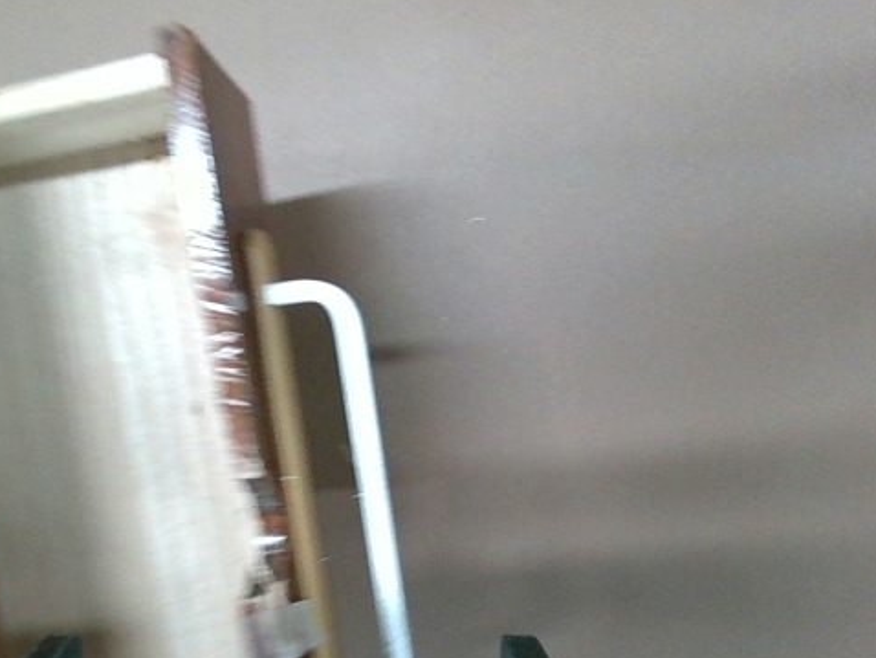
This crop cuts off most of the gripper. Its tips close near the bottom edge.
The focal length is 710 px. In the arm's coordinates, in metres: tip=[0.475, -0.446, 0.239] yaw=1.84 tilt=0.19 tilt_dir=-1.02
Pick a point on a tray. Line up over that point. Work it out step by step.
Tray: at (74, 448)
Going straight down, the gripper lands at: (397, 433)
Gap right in the picture ≈ -0.108 m
Gap up in the picture ≈ 0.023 m (measured in the arm's xy plane; from this camera angle, the point appears below the landing spot)
Picture right, in the arm's axes = (cos(yaw), sin(yaw)) = (cos(1.84), sin(1.84)) = (-0.266, 0.964)
Picture up, in the arm's axes = (-sin(yaw), cos(yaw)) = (-0.964, -0.266)
Move = gap right * picture right + gap up * picture up = -0.108 * (-0.266, 0.964) + 0.023 * (-0.964, -0.266) = (0.007, -0.110) m
New position = tip + move = (0.475, -0.446) + (0.007, -0.110) = (0.482, -0.556) m
Length of the move = sqrt(0.007^2 + (-0.110)^2) = 0.110 m
Lined up before moving (within 0.02 m)? 0.110 >= 0.02, so no
